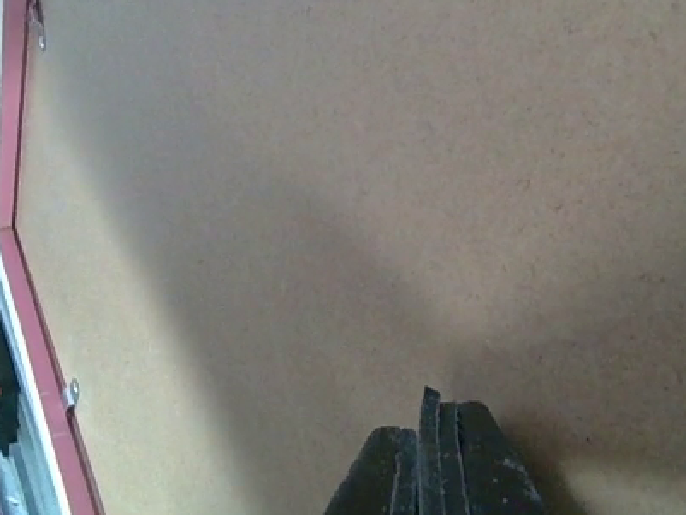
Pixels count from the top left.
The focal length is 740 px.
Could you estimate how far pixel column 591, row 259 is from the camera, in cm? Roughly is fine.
The estimated depth of pixel column 591, row 259 from the camera is 8 cm.
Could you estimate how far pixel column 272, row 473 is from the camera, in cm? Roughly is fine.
The estimated depth of pixel column 272, row 473 from the camera is 16 cm.
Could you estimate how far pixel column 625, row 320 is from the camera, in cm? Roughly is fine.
The estimated depth of pixel column 625, row 320 from the camera is 8 cm.
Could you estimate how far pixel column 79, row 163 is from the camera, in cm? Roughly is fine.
The estimated depth of pixel column 79, row 163 from the camera is 27 cm.
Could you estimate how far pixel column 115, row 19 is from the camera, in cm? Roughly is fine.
The estimated depth of pixel column 115, row 19 from the camera is 21 cm.
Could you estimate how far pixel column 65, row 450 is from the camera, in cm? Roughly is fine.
The estimated depth of pixel column 65, row 450 from the camera is 33 cm.
